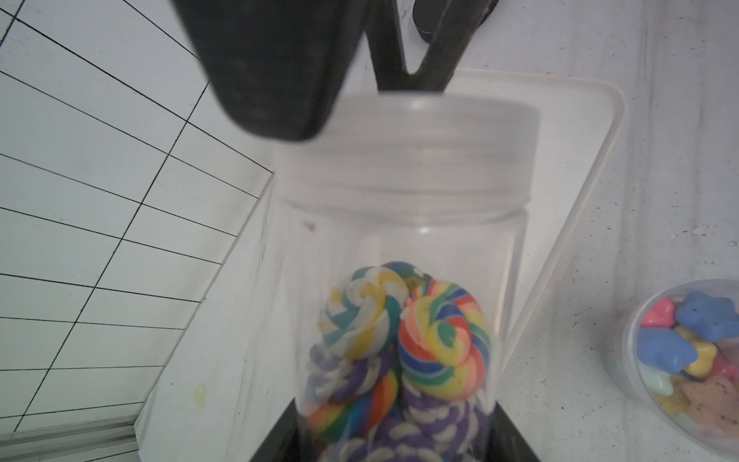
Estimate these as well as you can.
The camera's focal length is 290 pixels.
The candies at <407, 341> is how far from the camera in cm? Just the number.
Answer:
6.8
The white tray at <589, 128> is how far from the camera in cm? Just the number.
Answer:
25.8
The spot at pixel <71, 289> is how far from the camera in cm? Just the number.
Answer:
43.4
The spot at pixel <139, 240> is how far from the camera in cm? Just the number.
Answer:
46.2
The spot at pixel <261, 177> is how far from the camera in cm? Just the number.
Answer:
53.6
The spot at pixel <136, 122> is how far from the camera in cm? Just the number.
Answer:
40.7
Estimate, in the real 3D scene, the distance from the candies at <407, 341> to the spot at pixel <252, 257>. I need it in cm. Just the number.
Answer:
43.7
